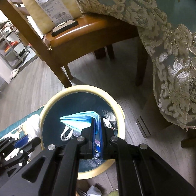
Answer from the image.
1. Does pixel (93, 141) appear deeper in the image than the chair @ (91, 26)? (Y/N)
N
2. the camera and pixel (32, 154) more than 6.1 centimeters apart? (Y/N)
Y
